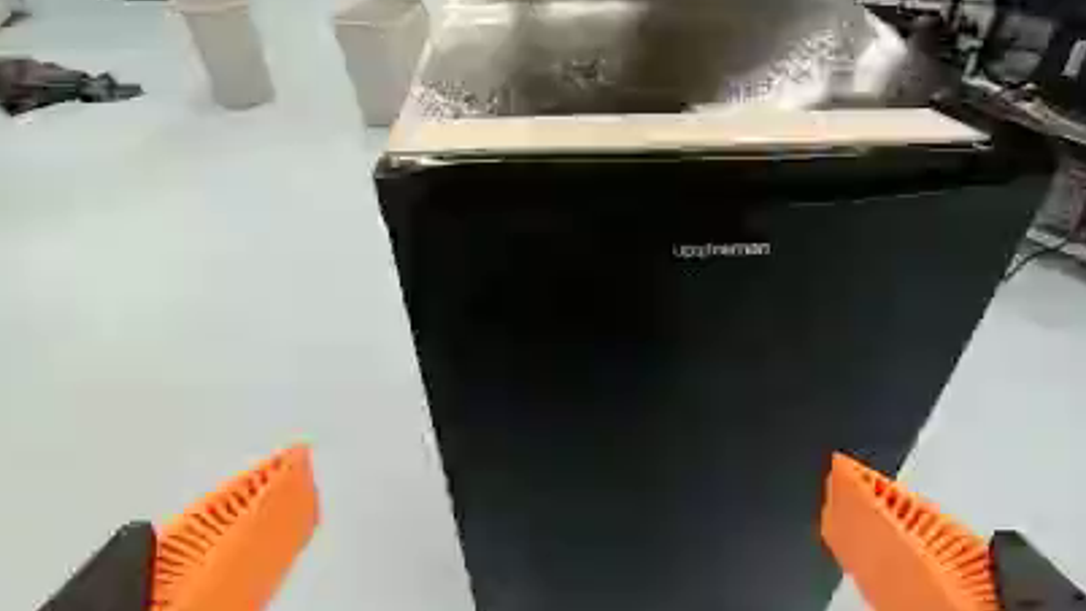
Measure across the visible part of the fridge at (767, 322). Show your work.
True size ≈ 46.0 cm
Edges: (413, 344), (985, 310)
Size in pixels = √((985 − 413)² + (344 − 310)²) = 573 px
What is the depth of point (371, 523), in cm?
111.5
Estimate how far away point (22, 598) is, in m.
1.013
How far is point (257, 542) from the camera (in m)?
0.146
